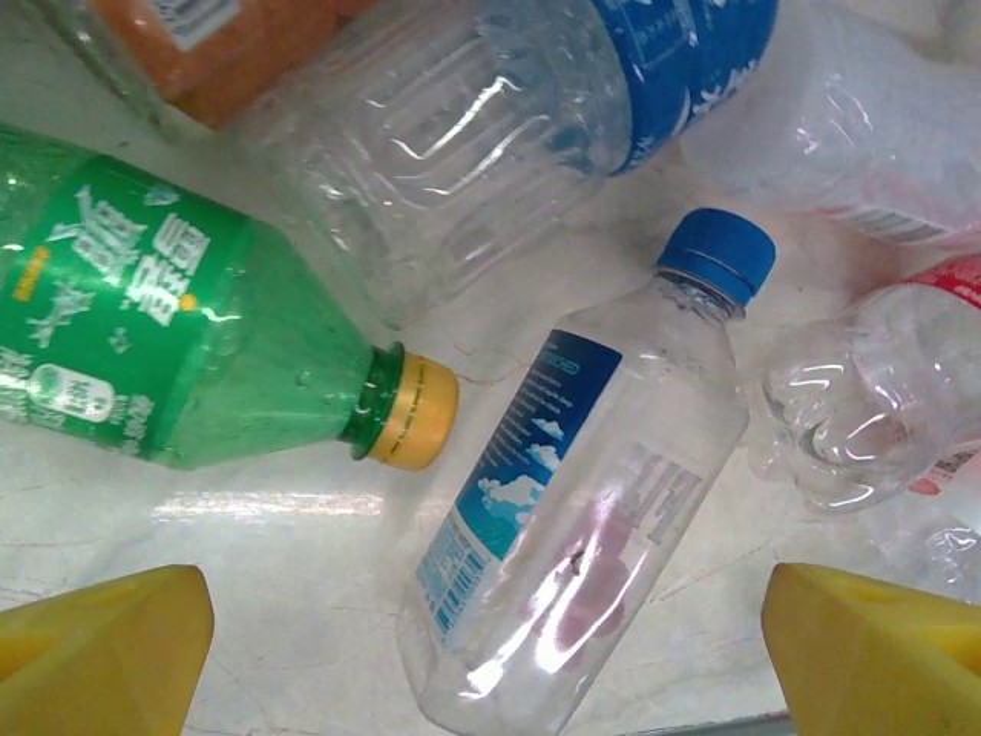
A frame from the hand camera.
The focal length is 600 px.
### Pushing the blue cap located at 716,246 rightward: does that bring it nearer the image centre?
no

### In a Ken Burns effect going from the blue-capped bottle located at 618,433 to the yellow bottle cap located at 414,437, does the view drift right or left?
left

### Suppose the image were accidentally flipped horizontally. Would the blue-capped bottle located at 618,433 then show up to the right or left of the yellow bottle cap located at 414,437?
left

